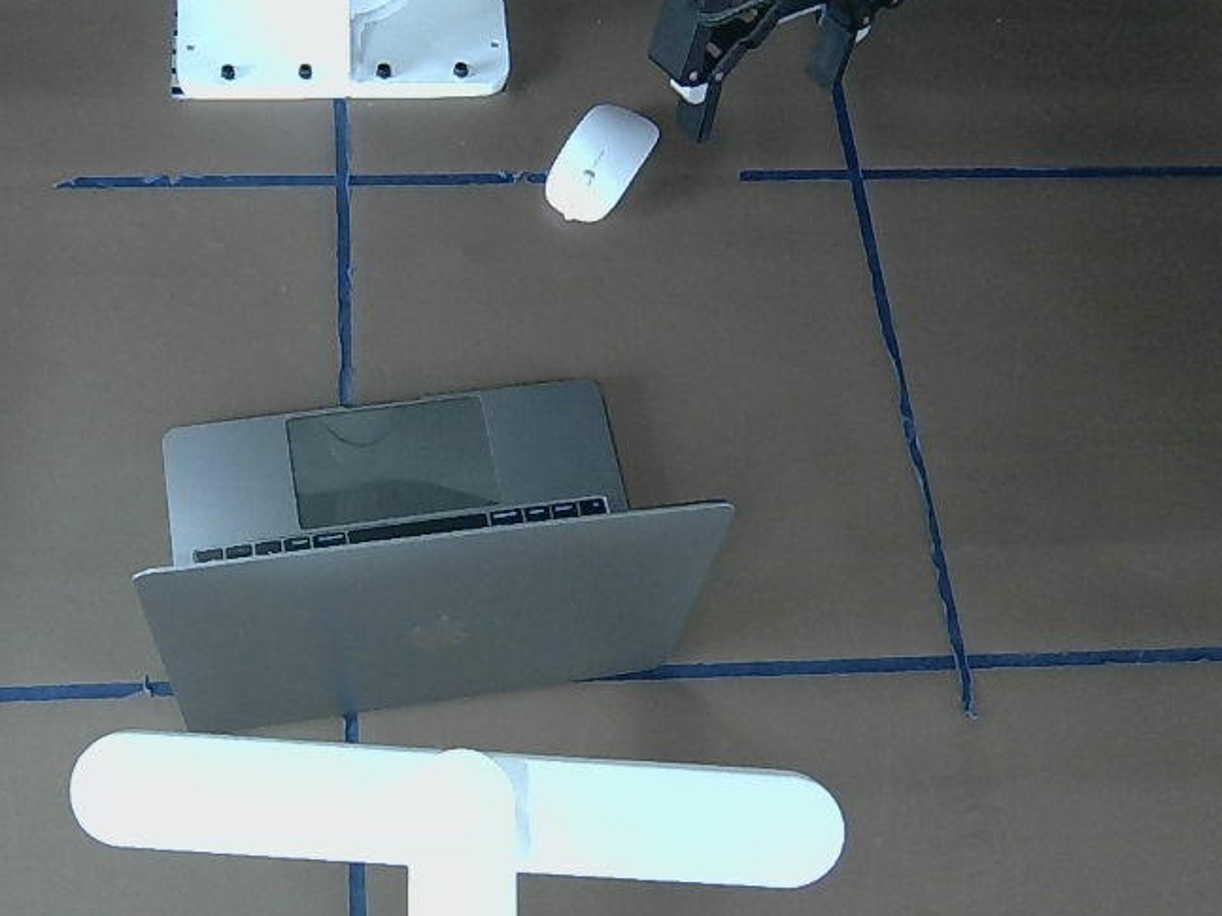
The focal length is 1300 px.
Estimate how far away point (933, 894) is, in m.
0.80
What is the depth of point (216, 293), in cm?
95.5
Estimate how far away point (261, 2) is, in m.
1.04
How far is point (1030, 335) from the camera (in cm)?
96.7
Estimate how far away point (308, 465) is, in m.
0.89
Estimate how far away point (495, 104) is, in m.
1.03
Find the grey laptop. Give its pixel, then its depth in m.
(356, 561), 0.652 m
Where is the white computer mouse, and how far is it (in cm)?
(601, 157), 98.6 cm
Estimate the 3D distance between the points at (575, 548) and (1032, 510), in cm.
42.2
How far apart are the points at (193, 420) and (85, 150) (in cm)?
25.8
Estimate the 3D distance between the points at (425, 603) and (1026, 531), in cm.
45.9
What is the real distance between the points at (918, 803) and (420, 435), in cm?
40.1
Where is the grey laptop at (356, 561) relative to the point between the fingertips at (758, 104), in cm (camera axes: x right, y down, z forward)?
-21.3, 24.5, -5.0
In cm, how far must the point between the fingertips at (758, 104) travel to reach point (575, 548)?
26.1
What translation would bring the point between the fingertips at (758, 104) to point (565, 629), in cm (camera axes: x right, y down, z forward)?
-9.9, 28.7, 5.0
